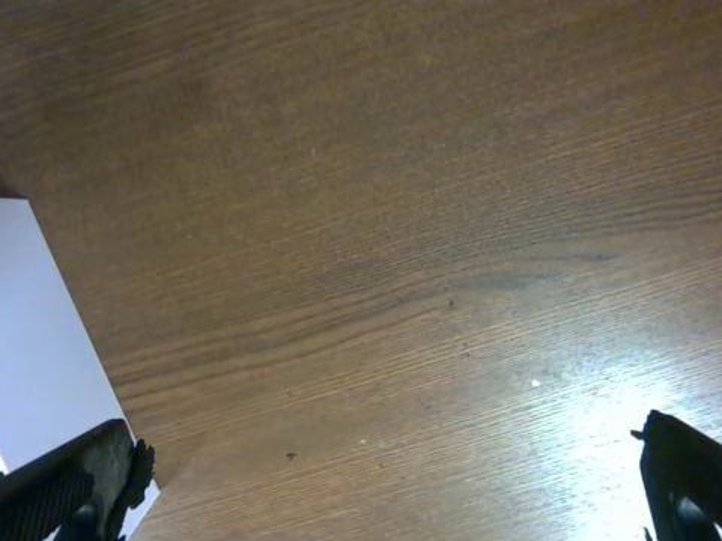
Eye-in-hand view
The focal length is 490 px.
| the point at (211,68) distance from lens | 27 centimetres |
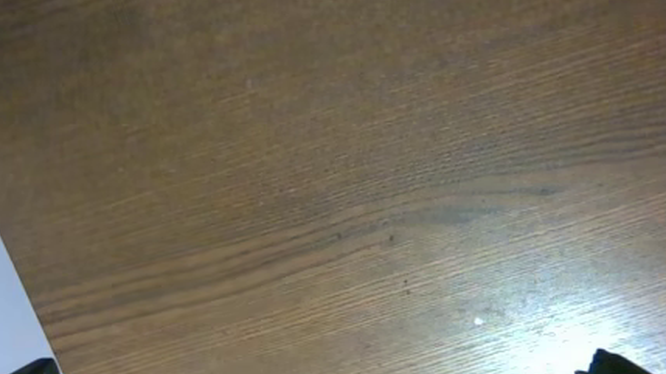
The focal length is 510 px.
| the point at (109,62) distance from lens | 27 centimetres |
